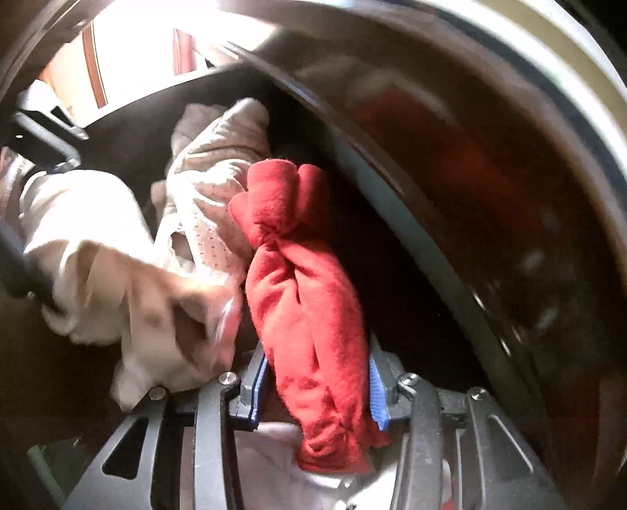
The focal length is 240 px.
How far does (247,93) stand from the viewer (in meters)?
0.17

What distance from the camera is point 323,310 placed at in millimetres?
82

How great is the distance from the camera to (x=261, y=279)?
9.1 cm

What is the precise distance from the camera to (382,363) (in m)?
0.08

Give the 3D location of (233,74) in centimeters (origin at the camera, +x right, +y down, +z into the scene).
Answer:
(-7.0, -16.6, 14.6)

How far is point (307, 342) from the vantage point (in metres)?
0.08

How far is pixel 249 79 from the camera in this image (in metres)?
0.16

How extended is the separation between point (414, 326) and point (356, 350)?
0.345 ft

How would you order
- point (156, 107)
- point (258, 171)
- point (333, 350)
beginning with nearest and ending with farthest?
1. point (333, 350)
2. point (258, 171)
3. point (156, 107)

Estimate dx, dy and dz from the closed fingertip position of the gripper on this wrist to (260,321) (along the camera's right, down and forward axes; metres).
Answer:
(-0.022, -0.018, -0.041)

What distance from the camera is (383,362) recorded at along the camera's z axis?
0.267ft

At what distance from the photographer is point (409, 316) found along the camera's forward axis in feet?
0.55

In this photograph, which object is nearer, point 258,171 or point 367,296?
point 258,171

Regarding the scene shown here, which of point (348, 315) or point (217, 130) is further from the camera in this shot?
point (217, 130)

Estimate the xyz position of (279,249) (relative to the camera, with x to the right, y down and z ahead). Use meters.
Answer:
(-0.015, -0.009, 0.095)

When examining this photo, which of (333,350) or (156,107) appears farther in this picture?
(156,107)

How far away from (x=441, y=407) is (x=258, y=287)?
7.7cm

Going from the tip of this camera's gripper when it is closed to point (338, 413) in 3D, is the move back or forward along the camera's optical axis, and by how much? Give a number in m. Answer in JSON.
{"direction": "back", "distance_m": 0.059}

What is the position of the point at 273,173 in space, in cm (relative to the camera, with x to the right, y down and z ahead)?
(-1.9, -4.2, 9.7)

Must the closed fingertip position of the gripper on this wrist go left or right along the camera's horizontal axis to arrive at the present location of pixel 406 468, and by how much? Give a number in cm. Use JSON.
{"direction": "right", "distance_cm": 2.0}

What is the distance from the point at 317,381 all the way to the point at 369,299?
0.335ft

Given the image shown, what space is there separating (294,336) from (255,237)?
0.04 m

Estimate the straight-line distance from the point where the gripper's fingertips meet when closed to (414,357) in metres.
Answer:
0.08

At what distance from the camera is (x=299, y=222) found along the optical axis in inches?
3.82

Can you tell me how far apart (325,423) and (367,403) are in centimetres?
1.7

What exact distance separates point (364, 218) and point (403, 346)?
0.341ft

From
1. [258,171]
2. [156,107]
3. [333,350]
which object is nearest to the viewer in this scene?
[333,350]
